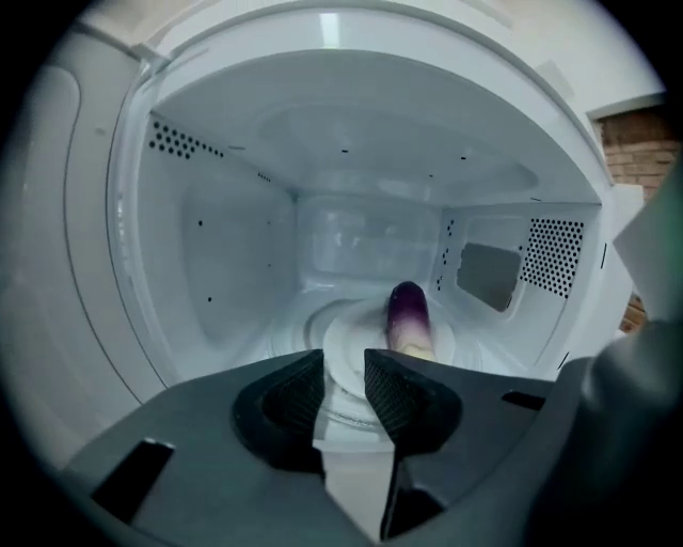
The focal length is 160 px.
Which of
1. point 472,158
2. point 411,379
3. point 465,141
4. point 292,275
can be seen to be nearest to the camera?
point 411,379

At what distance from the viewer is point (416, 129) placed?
0.316 feet

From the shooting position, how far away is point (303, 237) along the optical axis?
0.938 ft

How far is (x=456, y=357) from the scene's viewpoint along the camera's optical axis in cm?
14.5

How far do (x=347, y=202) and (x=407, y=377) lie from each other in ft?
0.88

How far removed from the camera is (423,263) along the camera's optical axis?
29.5cm

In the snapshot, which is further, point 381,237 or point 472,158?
point 381,237

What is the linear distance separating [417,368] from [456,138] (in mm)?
169

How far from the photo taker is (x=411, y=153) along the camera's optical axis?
0.445 ft

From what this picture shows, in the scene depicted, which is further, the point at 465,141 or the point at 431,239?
the point at 431,239

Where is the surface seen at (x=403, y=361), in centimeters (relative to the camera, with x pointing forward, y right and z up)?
(7.5, 3.2, -4.7)

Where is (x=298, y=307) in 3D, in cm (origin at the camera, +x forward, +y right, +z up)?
(23.7, -6.7, -5.3)

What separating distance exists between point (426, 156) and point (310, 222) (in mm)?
206

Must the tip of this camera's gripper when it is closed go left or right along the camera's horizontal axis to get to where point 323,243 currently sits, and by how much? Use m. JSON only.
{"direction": "left", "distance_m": 0.042}

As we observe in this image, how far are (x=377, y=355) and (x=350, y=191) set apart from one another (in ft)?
0.80

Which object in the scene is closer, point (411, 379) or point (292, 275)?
point (411, 379)

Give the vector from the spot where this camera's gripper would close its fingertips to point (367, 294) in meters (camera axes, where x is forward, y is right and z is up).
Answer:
(0.171, 0.036, 0.015)

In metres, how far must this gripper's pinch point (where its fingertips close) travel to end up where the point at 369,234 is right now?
0.22

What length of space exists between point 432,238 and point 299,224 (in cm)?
25.2

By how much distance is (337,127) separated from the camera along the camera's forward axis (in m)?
0.11

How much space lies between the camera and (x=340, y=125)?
102mm

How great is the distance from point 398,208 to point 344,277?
6.39 inches

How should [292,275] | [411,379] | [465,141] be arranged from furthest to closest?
[292,275]
[465,141]
[411,379]

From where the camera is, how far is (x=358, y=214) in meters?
0.28

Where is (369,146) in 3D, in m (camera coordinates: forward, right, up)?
(0.135, 0.027, 0.124)

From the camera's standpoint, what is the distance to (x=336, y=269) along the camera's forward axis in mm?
304

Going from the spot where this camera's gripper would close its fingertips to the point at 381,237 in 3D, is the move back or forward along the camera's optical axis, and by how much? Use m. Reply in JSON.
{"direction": "forward", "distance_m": 0.178}
